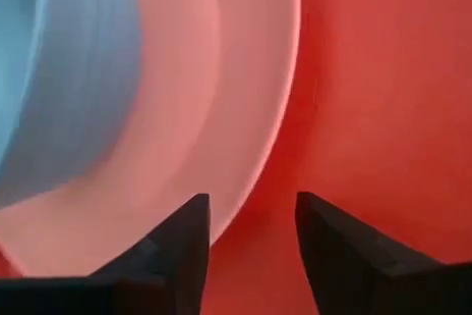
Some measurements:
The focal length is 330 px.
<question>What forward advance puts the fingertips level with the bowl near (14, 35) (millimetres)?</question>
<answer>115 millimetres</answer>
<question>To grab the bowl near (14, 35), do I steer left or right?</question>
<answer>Left</answer>
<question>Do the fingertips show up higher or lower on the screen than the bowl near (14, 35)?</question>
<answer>Lower</answer>
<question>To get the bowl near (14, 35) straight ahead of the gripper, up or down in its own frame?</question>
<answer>Up</answer>
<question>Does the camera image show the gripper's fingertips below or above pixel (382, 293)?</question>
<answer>Above</answer>
